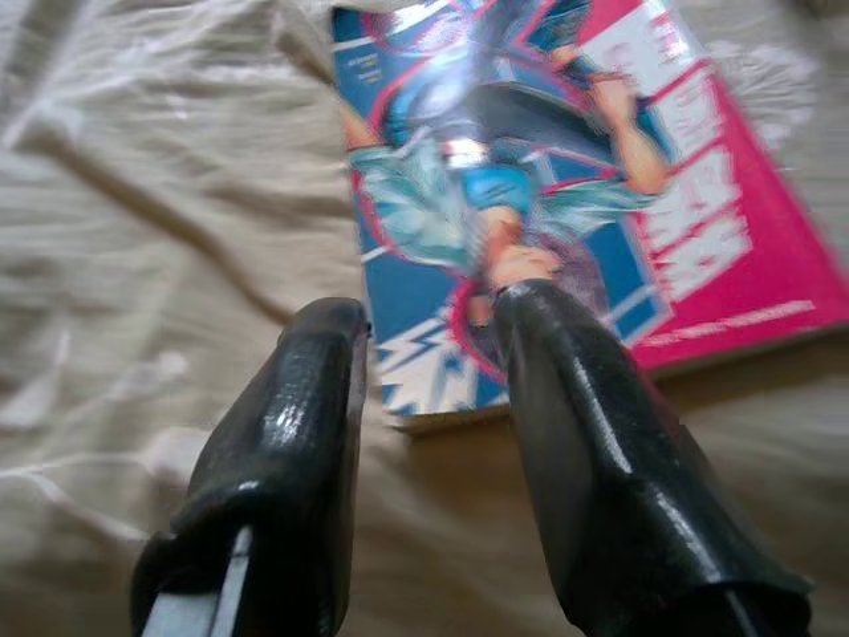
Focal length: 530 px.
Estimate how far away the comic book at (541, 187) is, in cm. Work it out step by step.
Physical span ≈ 14.8 cm
Edge pixels: (357, 216), (764, 153)
Span in the image = √((764 - 357)² + (216 - 153)²) = 412 px
Depth = focal length × physical span / span in the image = 530 × 14.8 / 412 = 19.0 cm
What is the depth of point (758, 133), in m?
0.192
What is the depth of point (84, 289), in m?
0.249
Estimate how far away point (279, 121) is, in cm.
27.5
